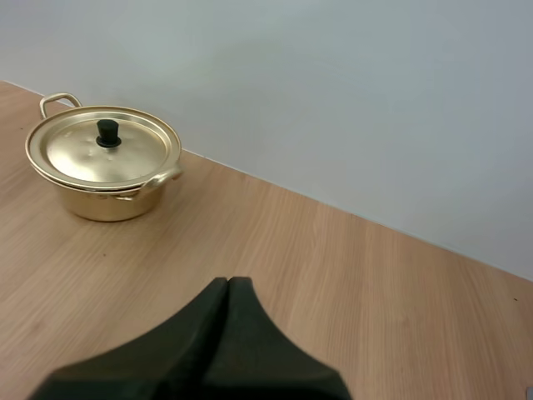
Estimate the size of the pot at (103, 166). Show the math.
Real size ≈ 17.4 cm
Opposite edges: (25, 144), (173, 179)
Size in pixels = √((173 − 25)² + (179 − 144)²) = 152 px
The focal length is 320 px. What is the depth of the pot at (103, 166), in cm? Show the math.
Depth = focal length × real size / size in pixels = 320 × 17.4 / 152 = 36.6 cm
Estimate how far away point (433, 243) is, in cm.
52.5
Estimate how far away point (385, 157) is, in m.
0.455
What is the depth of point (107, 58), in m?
0.475
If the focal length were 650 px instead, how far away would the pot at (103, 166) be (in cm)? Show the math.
Depth = focal length × real size / size in pixels = 650 × 17.4 / 152 = 74.4 cm
